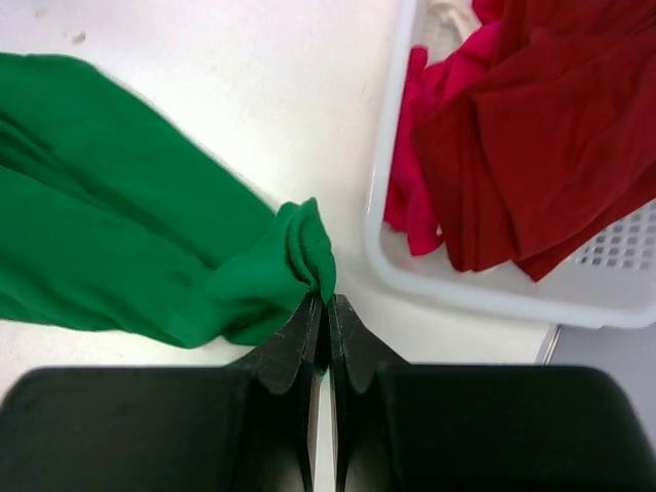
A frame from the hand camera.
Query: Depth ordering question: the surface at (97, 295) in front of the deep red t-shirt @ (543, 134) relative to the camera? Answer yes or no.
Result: No
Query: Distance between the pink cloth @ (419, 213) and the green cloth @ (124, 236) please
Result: 24.6 centimetres or so.
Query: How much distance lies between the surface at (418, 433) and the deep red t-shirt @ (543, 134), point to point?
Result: It's about 30.4 centimetres.
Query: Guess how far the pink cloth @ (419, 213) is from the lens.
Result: Roughly 33.4 centimetres from the viewpoint.
